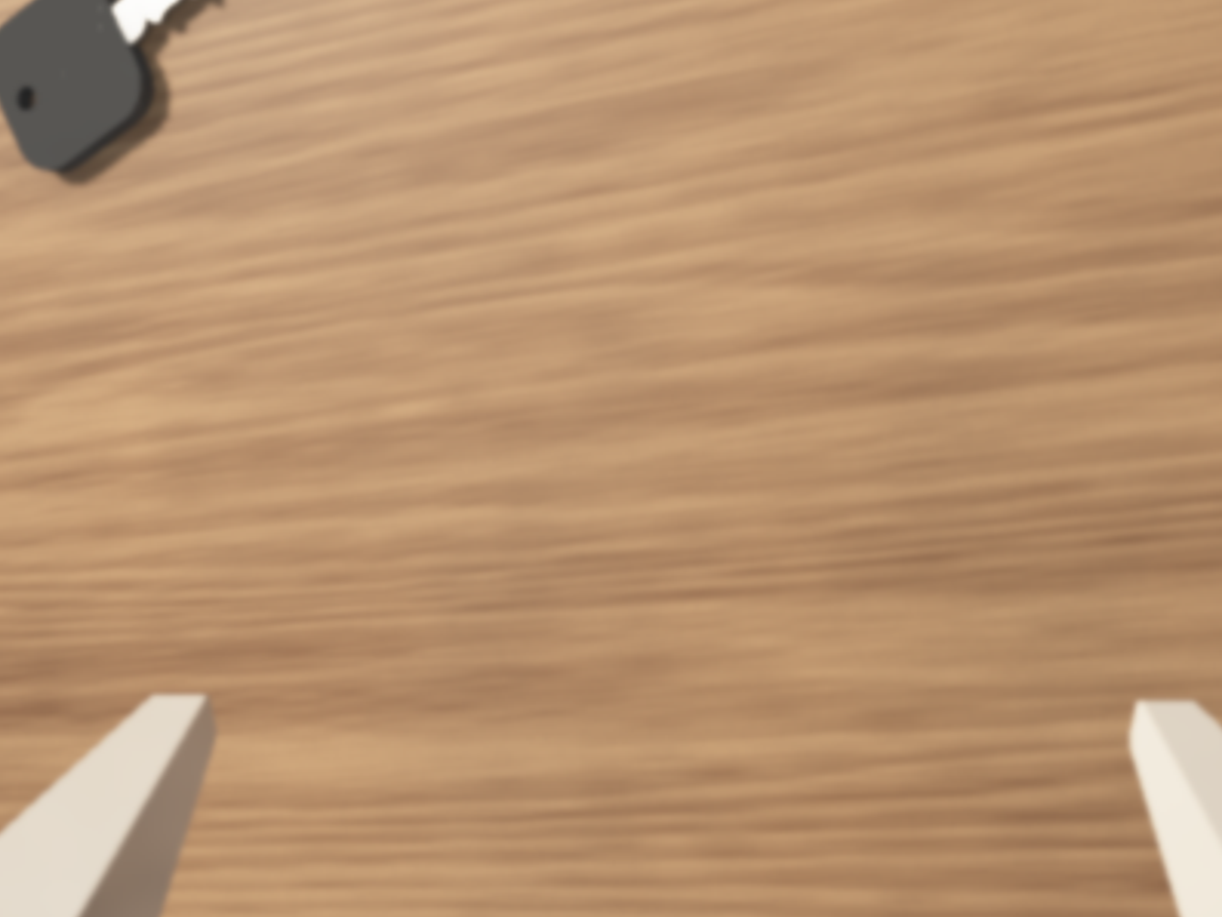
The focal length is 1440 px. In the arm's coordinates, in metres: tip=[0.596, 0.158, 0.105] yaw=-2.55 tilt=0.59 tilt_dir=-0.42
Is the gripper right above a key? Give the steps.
Key: pixel (84, 60)
Where the gripper would land: (782, 643)
Offset right in the picture ≈ -0.113 m
Offset up in the picture ≈ 0.086 m
Picture right, in the arm's axes = (cos(yaw), sin(yaw)) = (cos(-2.55), sin(-2.55)) = (-0.830, -0.558)
Picture up, in the arm's axes = (-sin(yaw), cos(yaw)) = (0.558, -0.830)
Move = offset right · picture right + offset up · picture up = -0.113 · (-0.830, -0.558) + 0.086 · (0.558, -0.830) = (0.142, -0.008) m
Goal = tip + move = (0.596, 0.158) + (0.142, -0.008) = (0.738, 0.150) m
Distance to move = √(0.142² + (-0.008)²) = 0.142 m
Lined up (within 0.02 m)? 0.142 ≥ 0.02, so no
